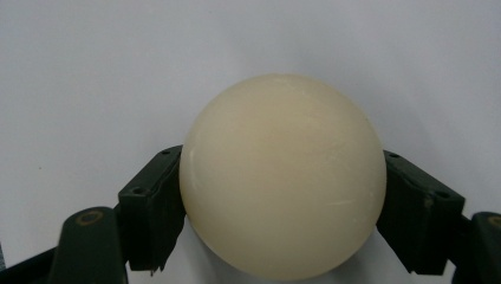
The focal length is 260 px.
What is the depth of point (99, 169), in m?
0.11
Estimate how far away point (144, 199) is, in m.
0.06
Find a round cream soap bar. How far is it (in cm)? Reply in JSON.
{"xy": [282, 174], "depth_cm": 6.7}
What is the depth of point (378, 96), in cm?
11.9
